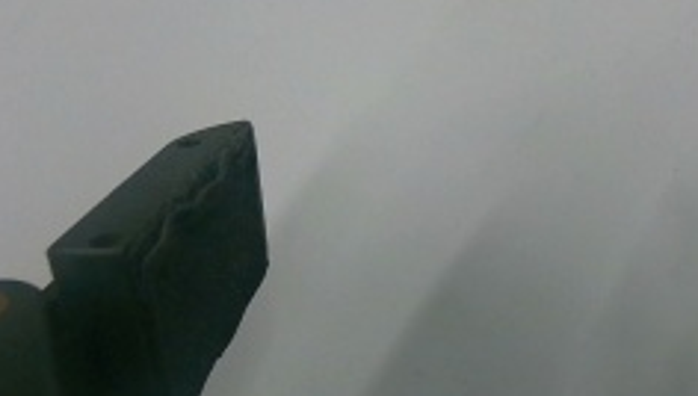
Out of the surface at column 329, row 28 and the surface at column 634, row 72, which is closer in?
The surface at column 634, row 72.
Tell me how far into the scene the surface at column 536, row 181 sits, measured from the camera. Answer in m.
Around 0.131 m.
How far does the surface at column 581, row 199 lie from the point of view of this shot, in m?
Around 0.126 m.
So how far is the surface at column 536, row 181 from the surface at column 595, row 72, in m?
Around 0.031 m.
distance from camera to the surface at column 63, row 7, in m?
Around 0.205 m.
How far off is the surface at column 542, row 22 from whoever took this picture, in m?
Around 0.150 m.
